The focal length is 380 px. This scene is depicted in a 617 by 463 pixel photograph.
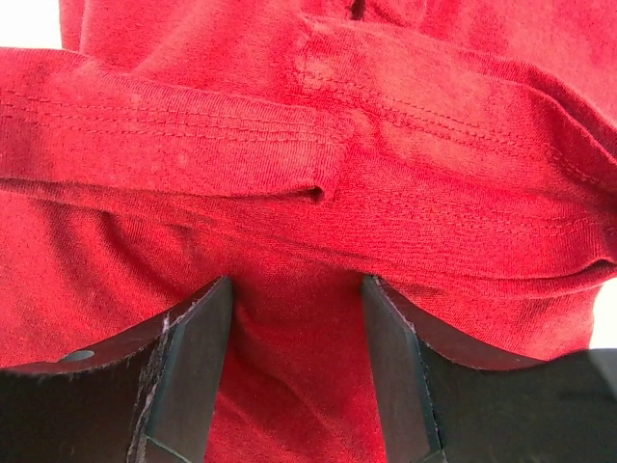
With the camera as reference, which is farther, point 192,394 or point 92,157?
point 92,157

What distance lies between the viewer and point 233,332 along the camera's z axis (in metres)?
0.142

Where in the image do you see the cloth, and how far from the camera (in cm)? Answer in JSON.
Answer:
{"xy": [319, 126], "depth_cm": 12.8}

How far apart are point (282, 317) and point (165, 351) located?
63mm

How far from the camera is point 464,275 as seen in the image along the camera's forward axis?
0.436ft

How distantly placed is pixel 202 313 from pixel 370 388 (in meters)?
0.072

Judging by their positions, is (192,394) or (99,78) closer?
(192,394)

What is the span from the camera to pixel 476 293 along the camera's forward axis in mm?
134

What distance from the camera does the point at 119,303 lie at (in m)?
0.138

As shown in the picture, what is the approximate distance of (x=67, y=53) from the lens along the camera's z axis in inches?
4.96

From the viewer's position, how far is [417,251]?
0.427ft

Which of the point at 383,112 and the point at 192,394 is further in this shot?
the point at 383,112

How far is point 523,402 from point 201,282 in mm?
115

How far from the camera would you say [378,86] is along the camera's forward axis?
13.0cm

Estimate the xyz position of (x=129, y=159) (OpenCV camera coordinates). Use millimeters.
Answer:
(-59, -24, 123)

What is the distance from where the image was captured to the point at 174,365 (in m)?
0.087

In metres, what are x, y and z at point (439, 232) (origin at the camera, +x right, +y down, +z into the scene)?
(0.045, 0.000, 0.132)
